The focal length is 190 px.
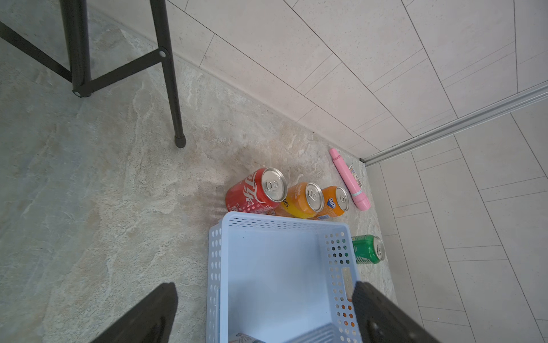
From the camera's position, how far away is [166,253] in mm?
277

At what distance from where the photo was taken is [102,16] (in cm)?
32.1

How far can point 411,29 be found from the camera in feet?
1.311

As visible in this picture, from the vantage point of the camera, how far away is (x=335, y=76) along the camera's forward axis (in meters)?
0.492

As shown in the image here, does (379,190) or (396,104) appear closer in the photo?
(396,104)

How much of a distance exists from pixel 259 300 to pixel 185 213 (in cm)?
19.3

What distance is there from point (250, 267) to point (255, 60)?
41.7cm

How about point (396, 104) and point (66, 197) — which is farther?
point (396, 104)

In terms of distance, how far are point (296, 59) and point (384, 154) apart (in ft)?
2.003

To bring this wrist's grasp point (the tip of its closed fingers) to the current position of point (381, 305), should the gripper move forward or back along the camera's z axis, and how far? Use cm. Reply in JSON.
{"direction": "back", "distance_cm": 2.2}

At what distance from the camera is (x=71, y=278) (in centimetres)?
21.3

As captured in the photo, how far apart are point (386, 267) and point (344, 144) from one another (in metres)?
0.455

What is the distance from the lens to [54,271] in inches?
8.14

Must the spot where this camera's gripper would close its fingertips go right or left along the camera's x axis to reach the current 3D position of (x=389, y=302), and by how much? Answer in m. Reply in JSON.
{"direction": "right", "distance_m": 0.048}

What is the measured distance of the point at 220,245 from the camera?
0.823 ft

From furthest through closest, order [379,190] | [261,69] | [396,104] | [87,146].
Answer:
[379,190], [396,104], [261,69], [87,146]

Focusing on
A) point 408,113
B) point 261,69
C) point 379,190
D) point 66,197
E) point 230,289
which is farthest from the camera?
point 379,190

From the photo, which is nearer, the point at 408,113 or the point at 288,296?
the point at 288,296

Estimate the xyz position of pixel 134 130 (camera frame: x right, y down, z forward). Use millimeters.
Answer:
(-206, -72, 298)

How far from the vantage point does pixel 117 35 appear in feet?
1.075

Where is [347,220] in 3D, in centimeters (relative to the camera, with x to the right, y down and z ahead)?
(26.4, 12.3, 62.0)

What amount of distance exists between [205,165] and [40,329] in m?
0.261

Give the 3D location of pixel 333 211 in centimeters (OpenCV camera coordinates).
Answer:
(14.4, 6.4, 41.0)

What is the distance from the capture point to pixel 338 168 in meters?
0.662

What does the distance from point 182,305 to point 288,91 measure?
1.635ft

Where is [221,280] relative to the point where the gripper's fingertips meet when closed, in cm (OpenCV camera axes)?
(-5.5, 6.5, 14.1)

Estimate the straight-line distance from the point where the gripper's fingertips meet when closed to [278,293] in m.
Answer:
0.318
